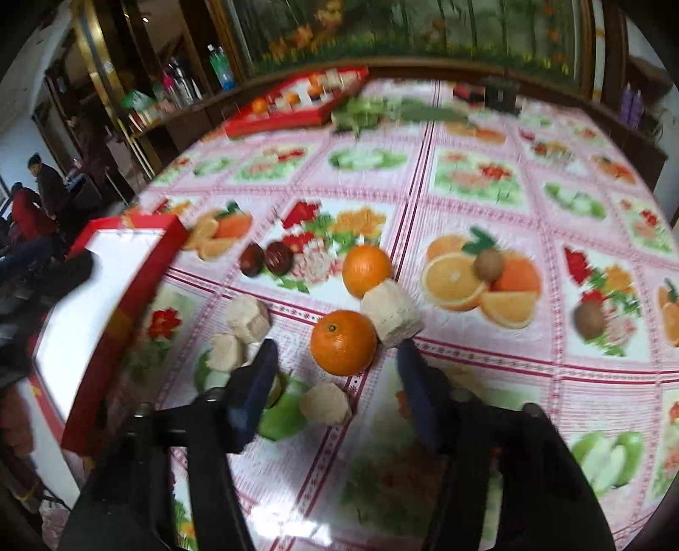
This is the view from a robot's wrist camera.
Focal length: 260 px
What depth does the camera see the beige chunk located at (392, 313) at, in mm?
127 mm.
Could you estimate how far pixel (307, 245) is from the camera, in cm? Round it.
20 cm.
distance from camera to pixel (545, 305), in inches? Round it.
5 in.
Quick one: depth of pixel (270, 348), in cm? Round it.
11 cm.
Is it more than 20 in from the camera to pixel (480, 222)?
No.
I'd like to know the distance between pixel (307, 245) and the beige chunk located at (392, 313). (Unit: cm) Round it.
10 cm.
